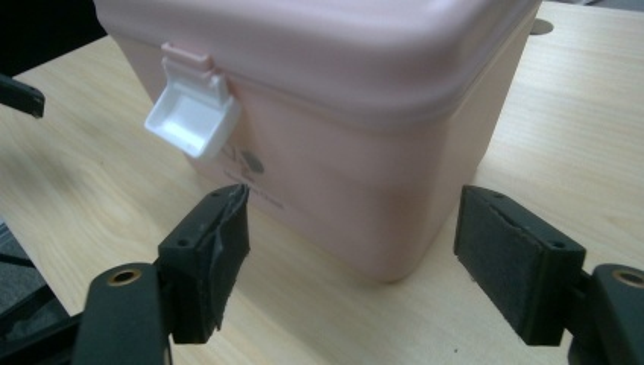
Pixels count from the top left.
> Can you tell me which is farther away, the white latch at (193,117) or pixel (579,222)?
Pixel (579,222), I'd say.
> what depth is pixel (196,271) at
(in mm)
That's 67 millimeters.
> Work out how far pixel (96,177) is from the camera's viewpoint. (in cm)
Close to 29.5 centimeters.
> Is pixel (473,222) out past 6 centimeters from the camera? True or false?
True
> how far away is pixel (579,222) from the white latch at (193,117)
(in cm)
Estimated: 24.3 centimeters.
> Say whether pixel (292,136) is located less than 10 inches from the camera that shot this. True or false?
True
